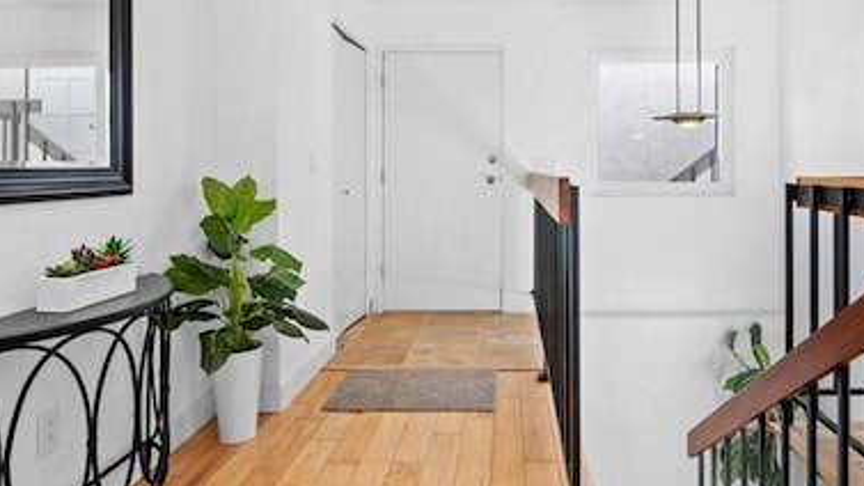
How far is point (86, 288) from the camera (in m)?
1.938
